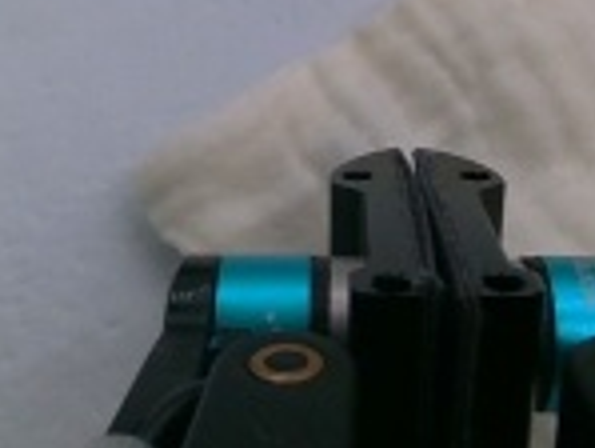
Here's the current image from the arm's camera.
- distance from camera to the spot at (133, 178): 120 mm.
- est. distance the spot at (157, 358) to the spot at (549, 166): 55 mm.
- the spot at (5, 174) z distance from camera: 120 mm.
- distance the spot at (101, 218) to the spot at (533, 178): 57 mm.
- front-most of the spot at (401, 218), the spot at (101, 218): The spot at (401, 218).
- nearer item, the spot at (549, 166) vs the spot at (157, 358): The spot at (157, 358).
